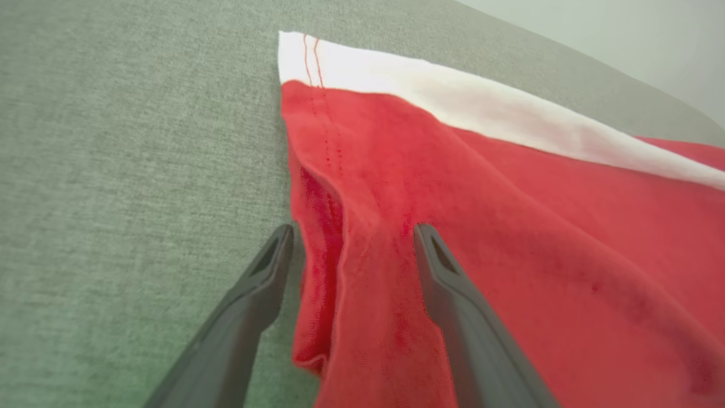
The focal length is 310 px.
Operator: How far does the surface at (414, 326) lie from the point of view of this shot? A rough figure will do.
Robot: Roughly 0.10 m.
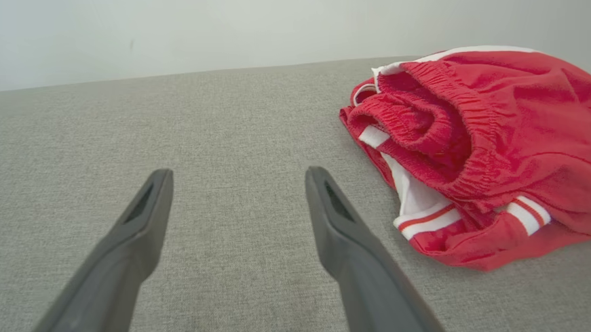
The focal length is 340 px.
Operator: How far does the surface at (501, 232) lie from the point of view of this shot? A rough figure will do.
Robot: Roughly 0.18 m.
